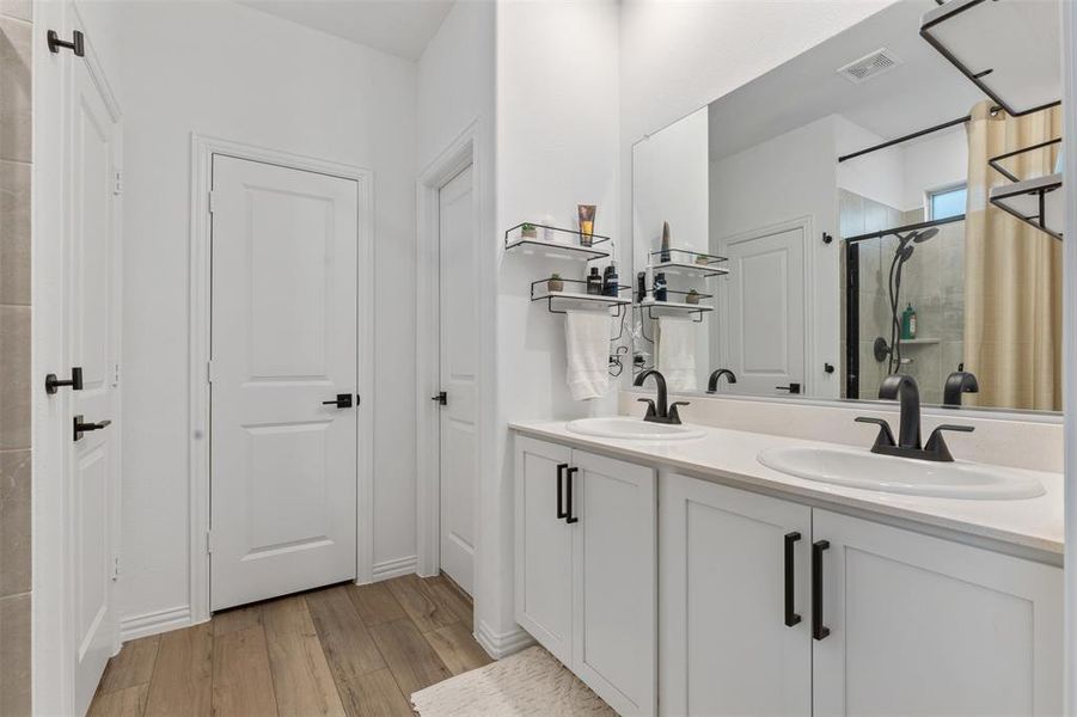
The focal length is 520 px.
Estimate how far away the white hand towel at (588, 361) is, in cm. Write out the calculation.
Opposite edges: (589, 311), (584, 400)
True span ≈ 36.6 cm
Apparent span = sqrt((589 - 584)^2 + (400 - 311)^2) = 89 px
Depth = focal length * true span / apparent span = 520 * 36.6 / 89 = 213.8 cm
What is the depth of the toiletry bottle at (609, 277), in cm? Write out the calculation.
Opposite edges: (612, 261), (612, 296)
True span ≈ 14.7 cm
Apparent span = 296 - 261 = 35 px
Depth = focal length * true span / apparent span = 520 * 14.7 / 35 = 218.4 cm
